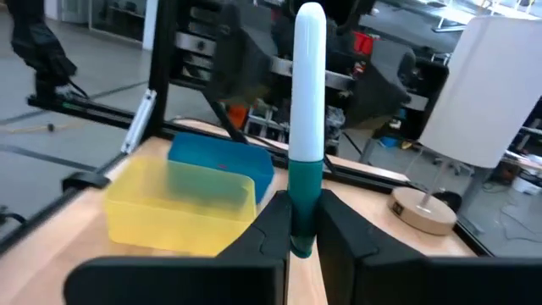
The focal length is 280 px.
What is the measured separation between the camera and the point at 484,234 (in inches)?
97.02

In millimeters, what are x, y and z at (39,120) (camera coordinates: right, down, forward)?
(-1911, -267, 2222)

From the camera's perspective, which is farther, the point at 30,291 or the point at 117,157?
the point at 117,157

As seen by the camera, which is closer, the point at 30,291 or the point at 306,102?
the point at 306,102

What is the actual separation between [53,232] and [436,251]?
0.613 meters

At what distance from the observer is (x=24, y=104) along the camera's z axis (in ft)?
7.901

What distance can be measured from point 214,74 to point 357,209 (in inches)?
19.74

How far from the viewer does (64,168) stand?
1751mm

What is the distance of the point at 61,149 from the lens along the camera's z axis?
193.3 centimetres

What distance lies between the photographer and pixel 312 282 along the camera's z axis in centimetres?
36.5

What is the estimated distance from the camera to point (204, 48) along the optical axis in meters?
0.180

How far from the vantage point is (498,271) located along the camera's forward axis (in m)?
0.034

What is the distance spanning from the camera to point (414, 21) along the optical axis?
406.7 centimetres

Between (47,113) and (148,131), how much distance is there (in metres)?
2.473

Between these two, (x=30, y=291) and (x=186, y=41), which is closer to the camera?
(x=186, y=41)

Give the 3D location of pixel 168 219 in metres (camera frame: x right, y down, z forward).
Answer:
(-0.122, 0.078, 0.321)

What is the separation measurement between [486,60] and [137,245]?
1.985 feet

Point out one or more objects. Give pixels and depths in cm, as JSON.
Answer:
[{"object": "green cap", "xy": [305, 188], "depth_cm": 8.9}]
